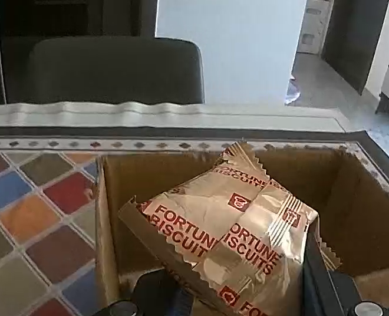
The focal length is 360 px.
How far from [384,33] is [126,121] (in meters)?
2.523

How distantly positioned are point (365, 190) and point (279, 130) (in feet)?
1.209

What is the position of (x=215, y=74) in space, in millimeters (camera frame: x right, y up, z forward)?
(84, 349, 1489)

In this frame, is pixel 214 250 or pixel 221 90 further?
pixel 221 90

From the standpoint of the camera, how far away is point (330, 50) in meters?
3.420

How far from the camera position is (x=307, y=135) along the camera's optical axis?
656 mm

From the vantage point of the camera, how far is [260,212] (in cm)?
10.7

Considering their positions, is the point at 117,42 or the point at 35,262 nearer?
the point at 35,262

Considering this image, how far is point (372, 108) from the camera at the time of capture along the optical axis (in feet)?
8.456

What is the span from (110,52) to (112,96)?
89 millimetres

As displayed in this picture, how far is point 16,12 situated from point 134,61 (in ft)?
9.611

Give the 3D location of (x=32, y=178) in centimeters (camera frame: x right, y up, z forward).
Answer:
(-23.8, -3.1, 49.0)

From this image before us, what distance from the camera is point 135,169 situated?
0.298 m

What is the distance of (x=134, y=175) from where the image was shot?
301 mm

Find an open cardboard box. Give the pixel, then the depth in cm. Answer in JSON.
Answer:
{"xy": [374, 217], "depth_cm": 29.1}

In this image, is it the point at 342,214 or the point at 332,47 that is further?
the point at 332,47

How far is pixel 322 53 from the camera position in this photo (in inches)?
139.11

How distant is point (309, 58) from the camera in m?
3.448
